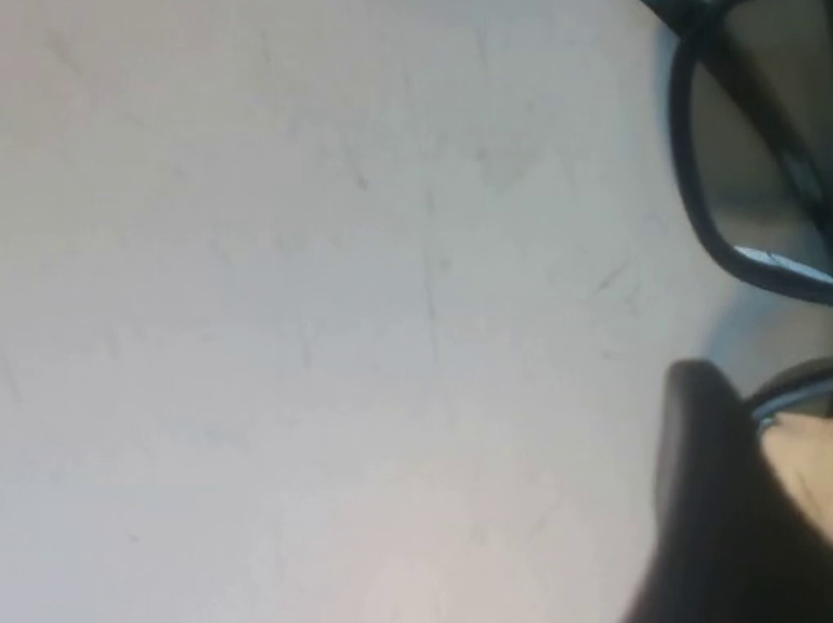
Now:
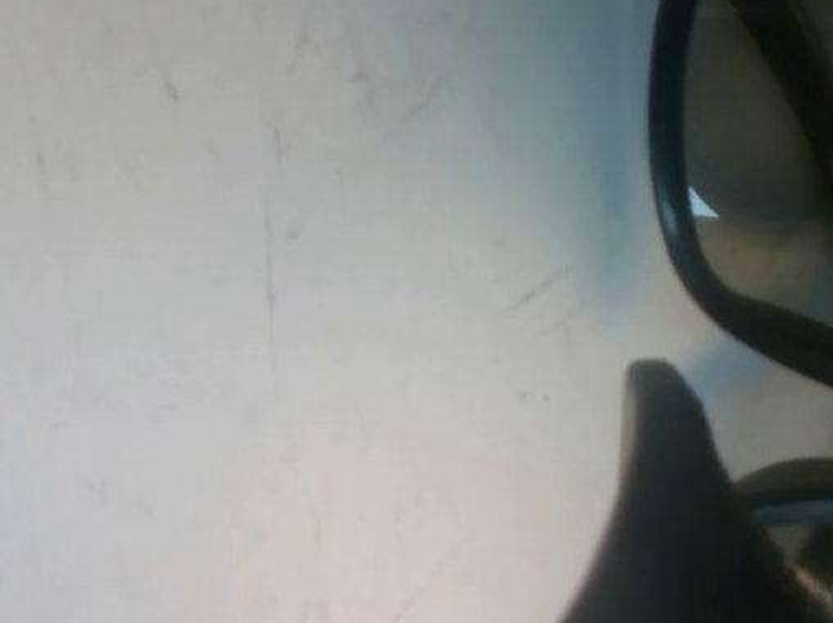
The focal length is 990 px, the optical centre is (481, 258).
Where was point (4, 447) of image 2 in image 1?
[267, 439]
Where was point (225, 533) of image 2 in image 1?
[418, 482]
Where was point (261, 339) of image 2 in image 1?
[431, 339]
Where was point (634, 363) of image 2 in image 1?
[681, 321]
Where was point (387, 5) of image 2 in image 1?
[493, 107]
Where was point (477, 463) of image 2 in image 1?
[584, 407]
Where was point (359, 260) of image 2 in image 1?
[491, 276]
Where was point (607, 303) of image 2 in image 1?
[658, 282]
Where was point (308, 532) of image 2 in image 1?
[475, 473]
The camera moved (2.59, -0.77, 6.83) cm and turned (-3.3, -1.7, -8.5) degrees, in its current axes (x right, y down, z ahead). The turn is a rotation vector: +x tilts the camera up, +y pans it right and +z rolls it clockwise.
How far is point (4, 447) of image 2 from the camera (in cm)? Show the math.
Match in image 1: (267, 439)
Lens distortion: small
With the camera's turn undone = (267, 439) rotated by (3.3, 1.7, 8.5) degrees = (279, 349)
Shift in x = 279 - 4 = 275 px
Pixels from centre = 279 - 481 = -202 px
Depth = (focal length * move right - pixels from centre * move ahead) / shift = (990 * 2.59 - (-202) * 6.83) / 275 = (2564.1 - (-1379.66)) / 275 = 3943.76 / 275 = 14.3 cm
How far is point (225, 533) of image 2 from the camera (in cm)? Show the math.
Match in image 1: (418, 482)
Lens distortion: small
With the camera's turn undone = (418, 482) rotated by (3.3, 1.7, 8.5) degrees = (420, 413)
Shift in x = 420 - 225 = 195 px
Pixels from centre = 420 - 481 = -61 px
Depth = (focal length * move right - pixels from centre * move ahead) / shift = (990 * 2.59 - (-61) * 6.83) / 195 = (2564.1 - (-416.63)) / 195 = 2980.73 / 195 = 15.3 cm
